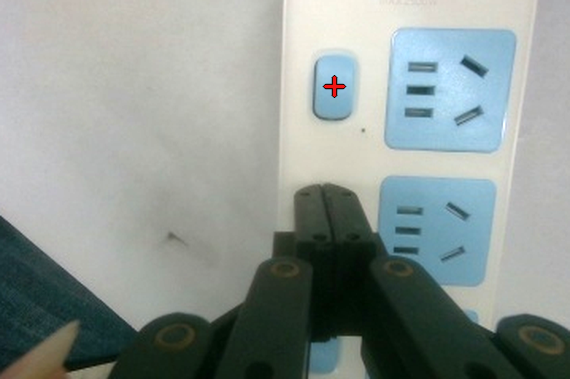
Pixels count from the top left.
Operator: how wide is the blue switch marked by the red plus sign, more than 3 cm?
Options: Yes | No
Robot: No
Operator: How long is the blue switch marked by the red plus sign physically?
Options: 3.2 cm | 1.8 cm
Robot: 1.8 cm
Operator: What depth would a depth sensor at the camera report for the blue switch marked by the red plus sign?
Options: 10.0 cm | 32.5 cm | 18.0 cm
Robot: 10.0 cm
